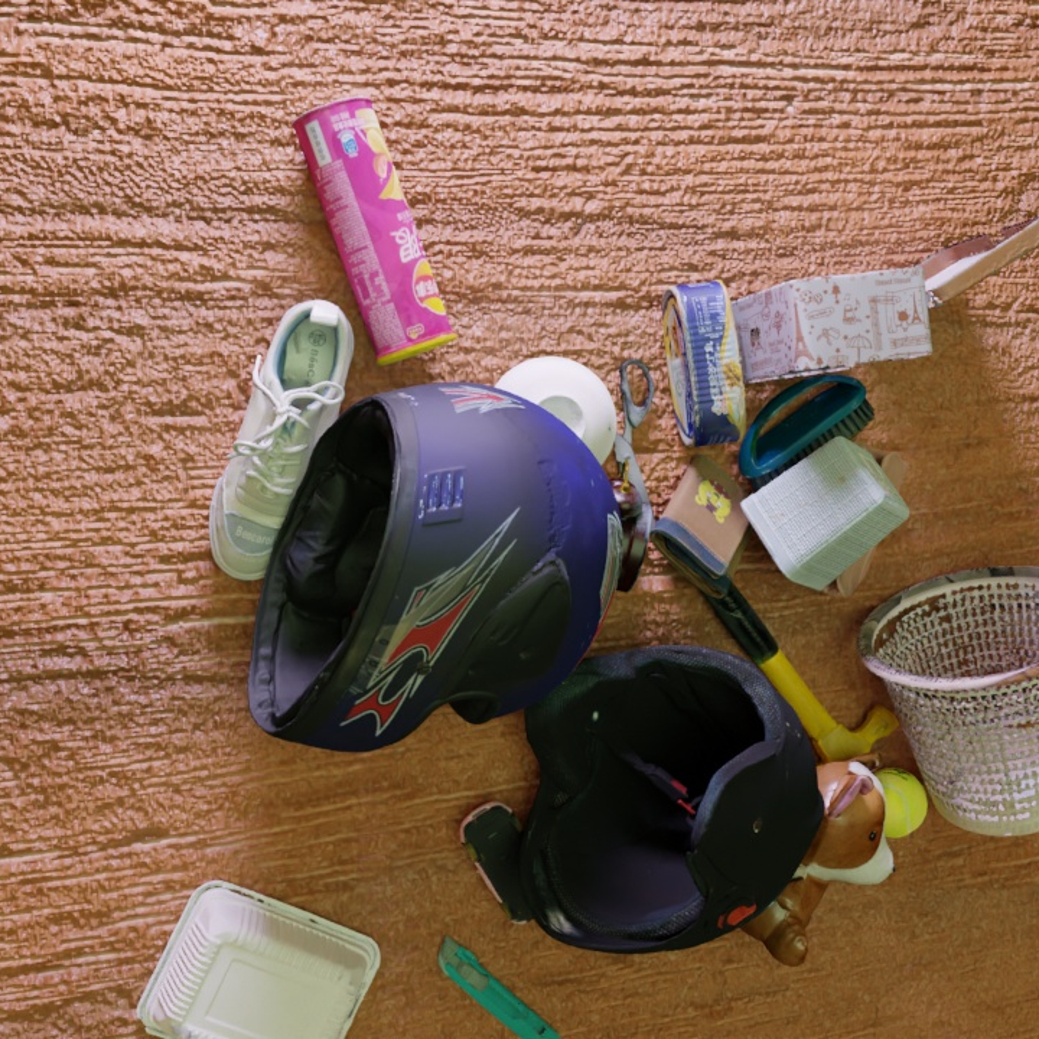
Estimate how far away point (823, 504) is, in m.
1.137
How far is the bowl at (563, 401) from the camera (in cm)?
115.2
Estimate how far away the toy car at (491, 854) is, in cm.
117.6
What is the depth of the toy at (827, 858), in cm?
120.5
